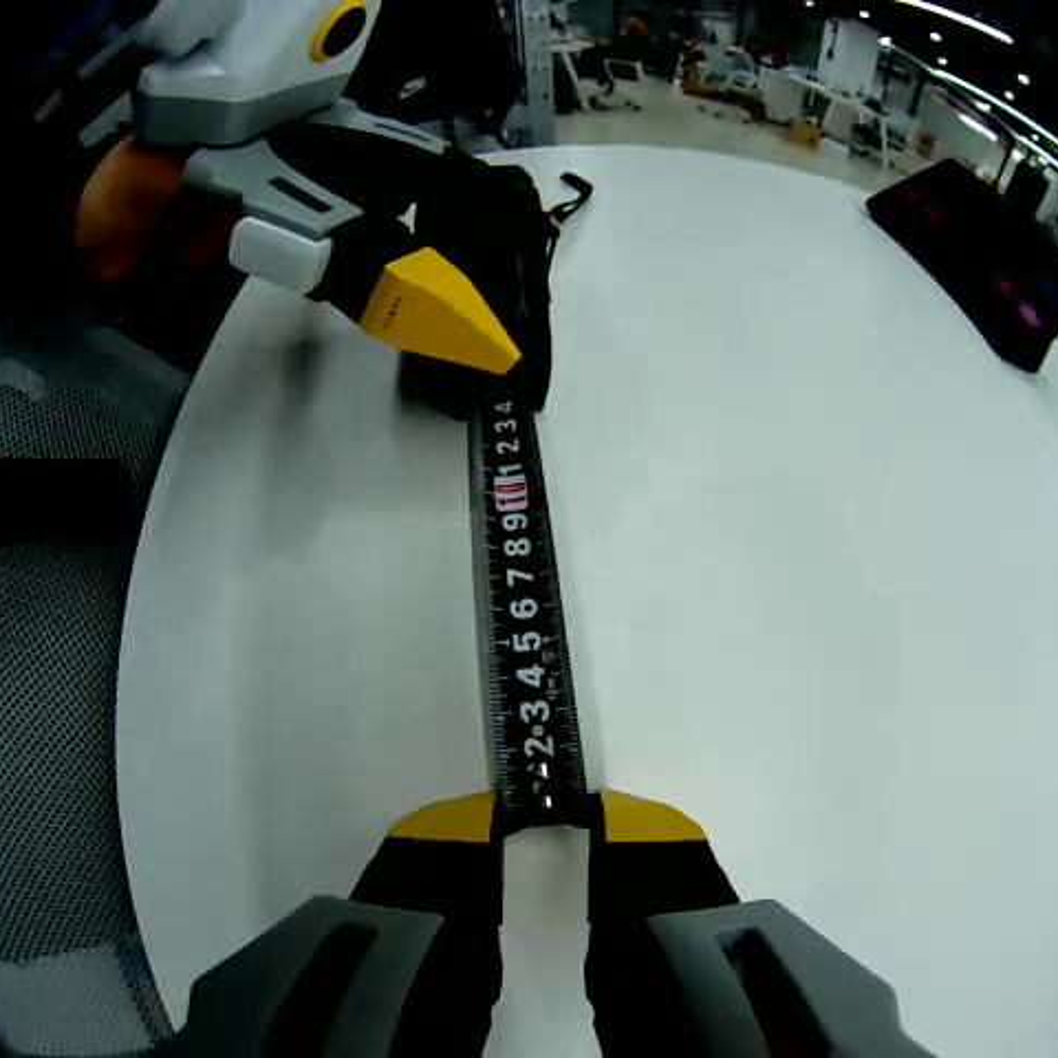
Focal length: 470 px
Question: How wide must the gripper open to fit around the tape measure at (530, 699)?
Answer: Roughly 2.2 centimeters

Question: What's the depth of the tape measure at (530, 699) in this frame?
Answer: Roughly 11.5 centimeters

